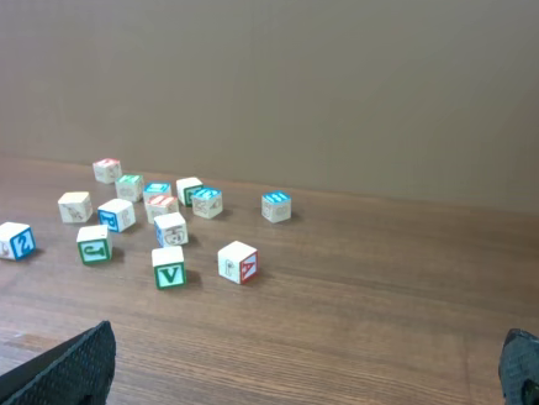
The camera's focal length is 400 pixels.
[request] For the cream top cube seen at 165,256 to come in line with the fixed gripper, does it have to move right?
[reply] Yep.
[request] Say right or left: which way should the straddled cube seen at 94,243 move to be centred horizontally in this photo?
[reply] Right.
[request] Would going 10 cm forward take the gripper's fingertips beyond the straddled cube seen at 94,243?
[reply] Nope.
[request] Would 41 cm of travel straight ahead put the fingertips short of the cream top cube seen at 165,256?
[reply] Nope.
